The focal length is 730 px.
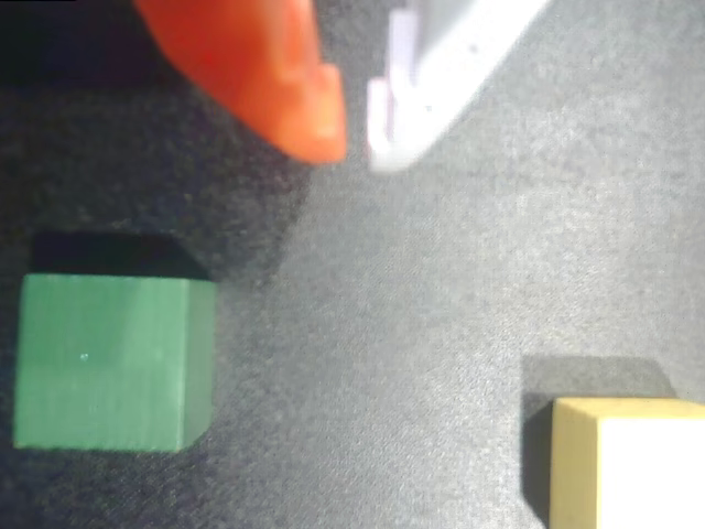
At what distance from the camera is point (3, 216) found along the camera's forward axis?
126 mm

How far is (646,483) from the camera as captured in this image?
10.0cm

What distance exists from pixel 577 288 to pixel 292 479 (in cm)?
6.0

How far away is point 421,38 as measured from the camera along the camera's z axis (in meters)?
0.13

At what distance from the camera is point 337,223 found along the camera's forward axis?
0.13 m

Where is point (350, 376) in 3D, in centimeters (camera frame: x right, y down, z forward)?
(-0.5, 2.0, 12.5)

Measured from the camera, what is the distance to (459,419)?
0.411 feet

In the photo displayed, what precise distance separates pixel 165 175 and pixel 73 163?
0.02 meters

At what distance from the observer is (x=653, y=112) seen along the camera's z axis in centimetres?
13.1

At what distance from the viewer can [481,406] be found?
12.6 cm

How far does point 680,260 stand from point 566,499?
48mm

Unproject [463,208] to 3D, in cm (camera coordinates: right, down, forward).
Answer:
(1.5, -0.9, 12.9)

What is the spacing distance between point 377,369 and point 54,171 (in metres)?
0.07

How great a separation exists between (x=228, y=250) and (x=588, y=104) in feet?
0.23

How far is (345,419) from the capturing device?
124 mm

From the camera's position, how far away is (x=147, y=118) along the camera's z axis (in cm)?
13.0

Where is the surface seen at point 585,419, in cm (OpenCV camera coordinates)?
(3.1, 2.4, 10.7)
